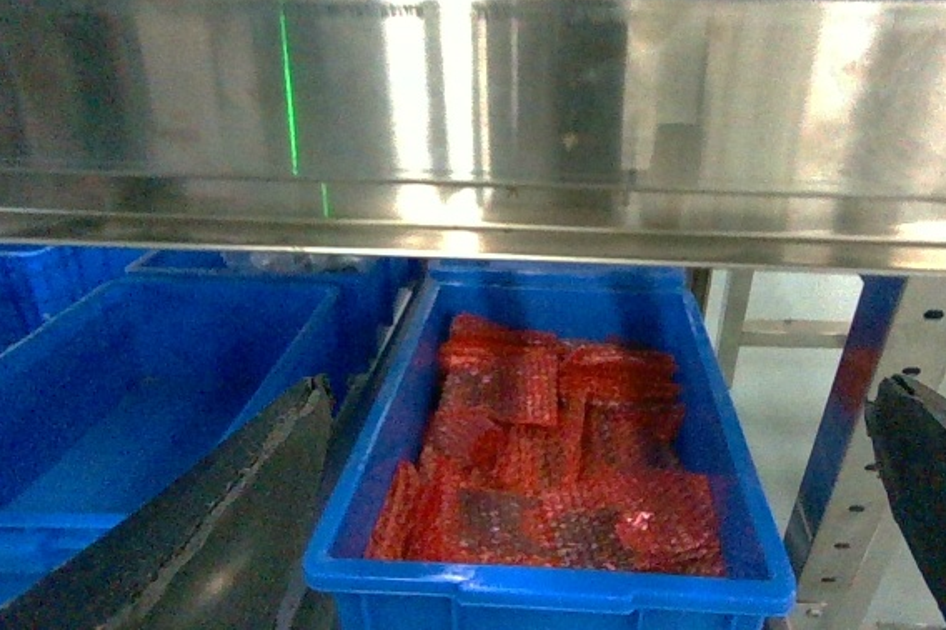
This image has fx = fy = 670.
Q1. After going 0.43 m forward, am I still short of the plain blue crate @ (378,595)? Return a boolean.
A1. False

Q2. The plain blue crate @ (378,595), left or right of the fingertips, and how much? (in m)
A2. Left by 0.123 m.

Q3. Using the camera on the wrist, should the hand be nudged up or down to point right at the plain blue crate @ (378,595)?
A3. Down.

